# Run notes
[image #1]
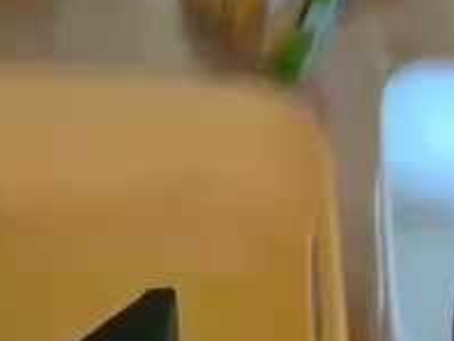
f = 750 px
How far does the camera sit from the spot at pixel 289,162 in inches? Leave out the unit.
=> 10.7
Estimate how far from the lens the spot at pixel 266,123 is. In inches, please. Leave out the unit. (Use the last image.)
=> 10.7
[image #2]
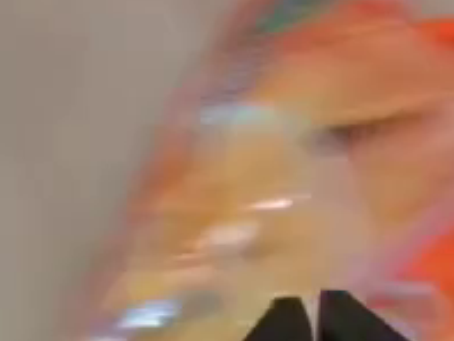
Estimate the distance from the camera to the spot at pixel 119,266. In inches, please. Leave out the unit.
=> 6.2
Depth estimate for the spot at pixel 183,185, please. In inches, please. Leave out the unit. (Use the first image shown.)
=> 11.5
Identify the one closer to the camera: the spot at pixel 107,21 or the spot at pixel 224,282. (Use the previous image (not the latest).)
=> spot at pixel 224,282
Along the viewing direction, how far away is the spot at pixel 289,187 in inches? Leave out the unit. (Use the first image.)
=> 10.8
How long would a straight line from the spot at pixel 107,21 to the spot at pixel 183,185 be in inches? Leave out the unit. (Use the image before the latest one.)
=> 7.4
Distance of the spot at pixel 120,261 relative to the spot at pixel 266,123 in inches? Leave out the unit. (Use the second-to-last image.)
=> 3.4
